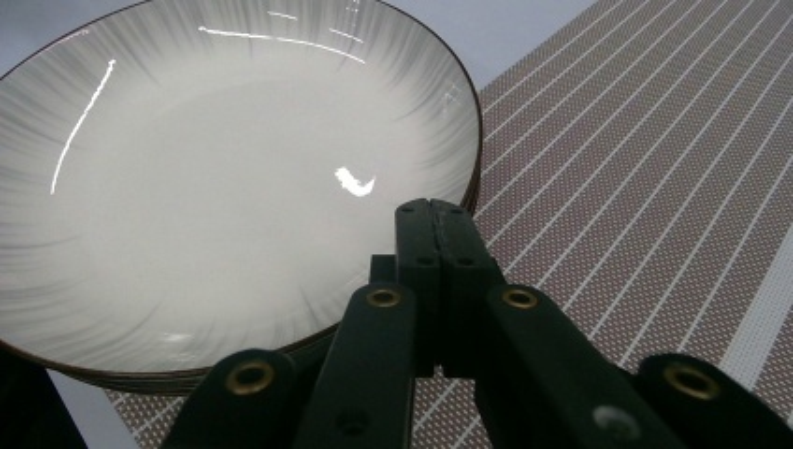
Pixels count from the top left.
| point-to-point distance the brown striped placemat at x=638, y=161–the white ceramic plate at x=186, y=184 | 213 mm |
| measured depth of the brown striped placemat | 195 mm |
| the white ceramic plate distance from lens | 183 mm |
